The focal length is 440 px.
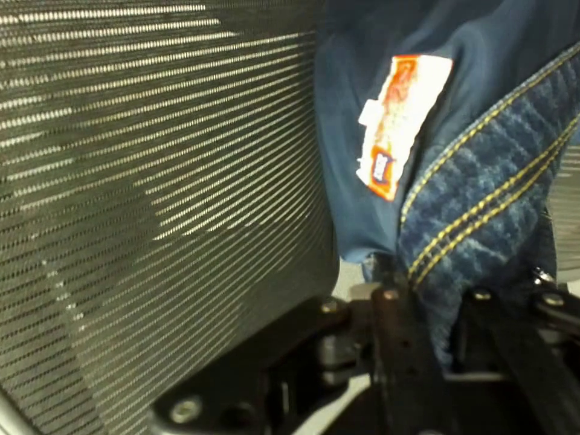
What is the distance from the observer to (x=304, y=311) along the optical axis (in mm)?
119

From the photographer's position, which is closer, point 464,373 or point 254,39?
point 464,373

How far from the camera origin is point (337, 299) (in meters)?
0.124

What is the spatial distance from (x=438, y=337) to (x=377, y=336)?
3.7cm

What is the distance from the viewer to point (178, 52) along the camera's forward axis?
31.7 centimetres

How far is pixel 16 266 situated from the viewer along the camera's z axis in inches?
11.01

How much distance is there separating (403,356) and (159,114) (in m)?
0.275

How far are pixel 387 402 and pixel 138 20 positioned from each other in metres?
0.287

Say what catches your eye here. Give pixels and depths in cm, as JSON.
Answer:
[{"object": "cloth", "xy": [473, 199], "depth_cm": 12.0}]

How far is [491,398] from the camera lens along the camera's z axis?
0.087 meters

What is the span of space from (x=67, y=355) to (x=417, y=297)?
285 millimetres

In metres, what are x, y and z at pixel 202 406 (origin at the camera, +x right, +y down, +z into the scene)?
(-0.017, 0.037, 0.087)

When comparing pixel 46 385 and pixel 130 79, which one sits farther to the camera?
pixel 46 385

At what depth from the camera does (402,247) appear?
134 mm

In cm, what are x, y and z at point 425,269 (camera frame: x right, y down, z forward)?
(4.0, 1.5, 12.8)

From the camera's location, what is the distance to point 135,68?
0.295 m

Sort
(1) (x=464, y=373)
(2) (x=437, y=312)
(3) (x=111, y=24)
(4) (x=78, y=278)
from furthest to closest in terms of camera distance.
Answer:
(4) (x=78, y=278) → (3) (x=111, y=24) → (2) (x=437, y=312) → (1) (x=464, y=373)

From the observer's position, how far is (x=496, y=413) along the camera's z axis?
0.083m
